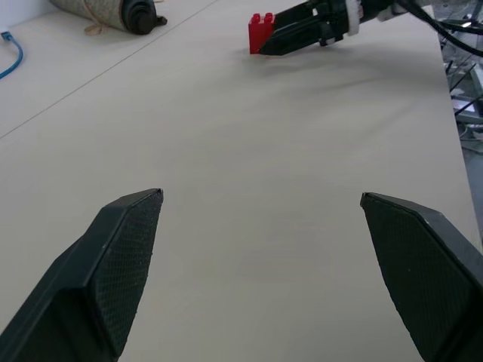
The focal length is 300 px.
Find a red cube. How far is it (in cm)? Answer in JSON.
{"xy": [261, 32], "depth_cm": 36.5}
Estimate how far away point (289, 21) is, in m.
0.352
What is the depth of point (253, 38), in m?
0.372
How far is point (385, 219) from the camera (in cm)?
8.6
